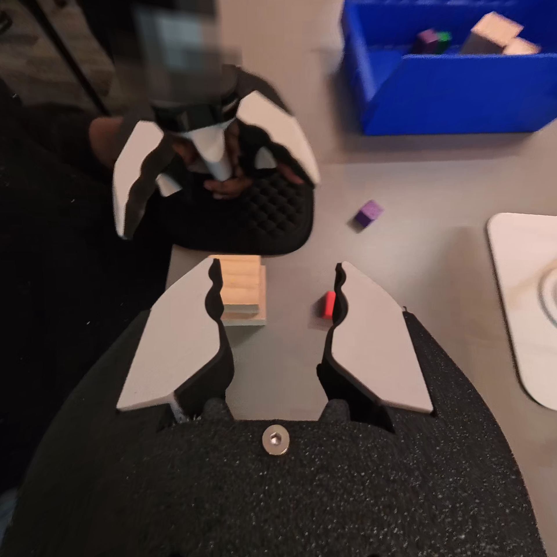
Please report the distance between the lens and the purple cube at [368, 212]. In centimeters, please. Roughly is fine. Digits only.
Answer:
27
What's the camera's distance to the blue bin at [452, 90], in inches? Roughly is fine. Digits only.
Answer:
11
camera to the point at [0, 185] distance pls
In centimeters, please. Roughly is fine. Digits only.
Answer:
22
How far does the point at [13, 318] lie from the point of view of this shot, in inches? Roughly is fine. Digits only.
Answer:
8
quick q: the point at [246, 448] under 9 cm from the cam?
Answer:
yes
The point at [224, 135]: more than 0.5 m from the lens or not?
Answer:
no
